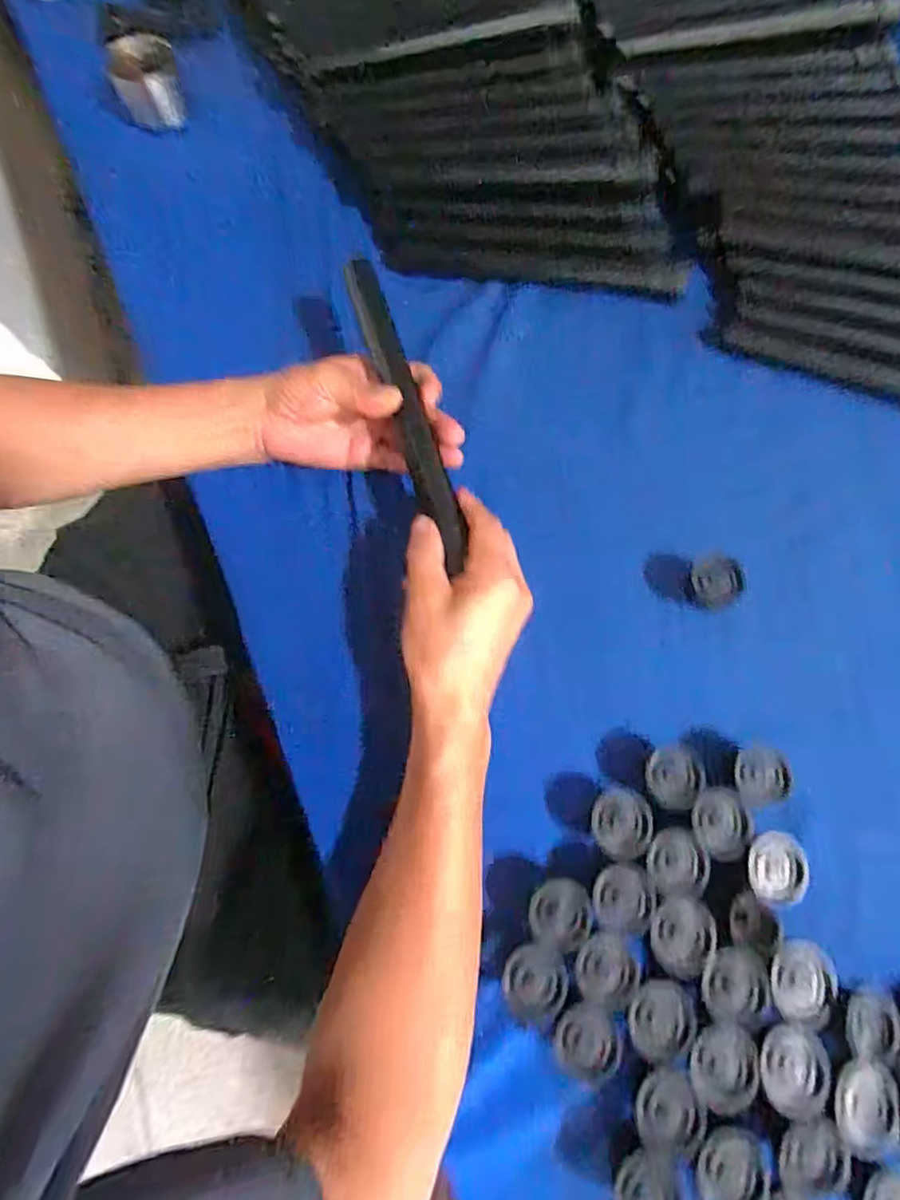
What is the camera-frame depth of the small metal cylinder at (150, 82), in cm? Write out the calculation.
Edges: (135, 32), (158, 133)
Actual size across the view ≈ 9.7 cm
Size in the image = sqrt((158 - 135)^2 + (133 - 32)^2) = 104 px
Focal length ≈ 610 px
Depth = focal length * actual size / size in the image = 610 * 9.7 / 104 = 56.9 cm
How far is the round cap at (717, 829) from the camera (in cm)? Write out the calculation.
Edges: (722, 786), (722, 862)
Actual size across the view ≈ 4.5 cm
Size in the image = 862 - 786 = 76 px
Depth = focal length * actual size / size in the image = 610 * 4.5 / 76 = 36.1 cm
